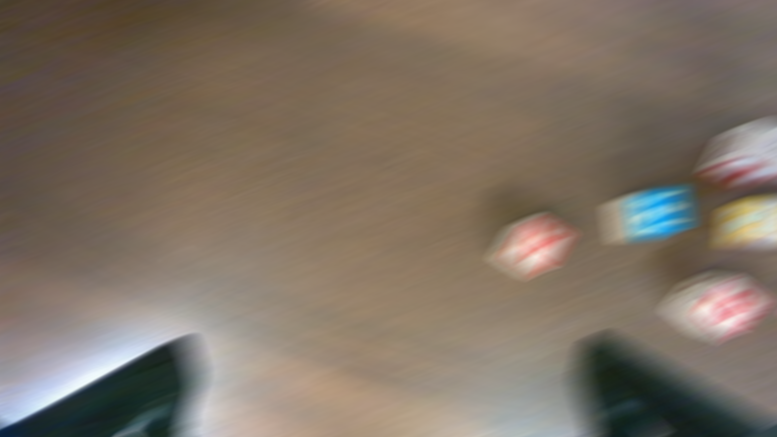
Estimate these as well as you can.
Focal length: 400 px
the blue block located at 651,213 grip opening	0.031 m
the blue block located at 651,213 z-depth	0.267 m
